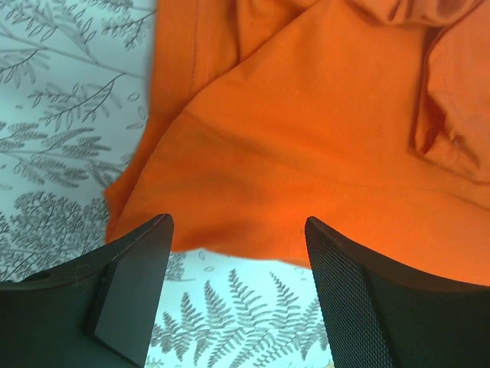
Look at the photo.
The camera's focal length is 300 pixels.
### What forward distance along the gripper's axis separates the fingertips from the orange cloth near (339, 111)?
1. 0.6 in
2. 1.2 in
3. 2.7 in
3.

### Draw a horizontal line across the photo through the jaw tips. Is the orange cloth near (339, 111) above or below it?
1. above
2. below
1.

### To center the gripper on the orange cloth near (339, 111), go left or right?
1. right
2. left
1.

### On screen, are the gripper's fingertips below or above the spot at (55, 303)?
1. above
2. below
1.

